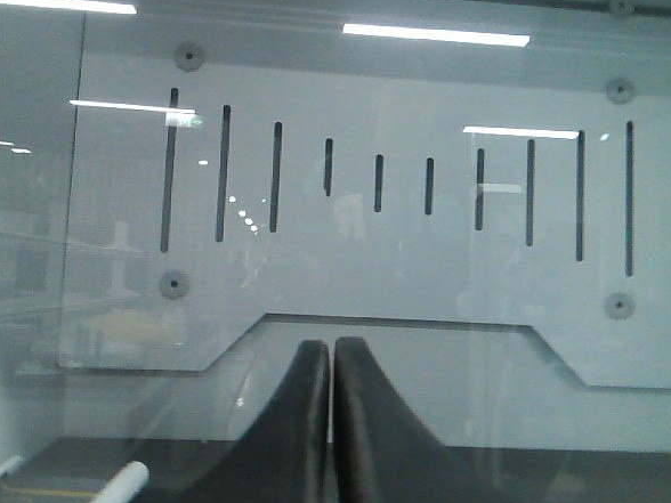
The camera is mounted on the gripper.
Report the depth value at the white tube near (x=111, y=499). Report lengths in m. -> 0.680
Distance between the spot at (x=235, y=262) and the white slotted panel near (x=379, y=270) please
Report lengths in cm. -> 27.1
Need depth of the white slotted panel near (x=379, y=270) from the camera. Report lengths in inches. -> 41.7
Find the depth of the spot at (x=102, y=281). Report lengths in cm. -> 102.7
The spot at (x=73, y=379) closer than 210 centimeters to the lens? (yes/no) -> Yes
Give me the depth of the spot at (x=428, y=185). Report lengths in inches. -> 42.6
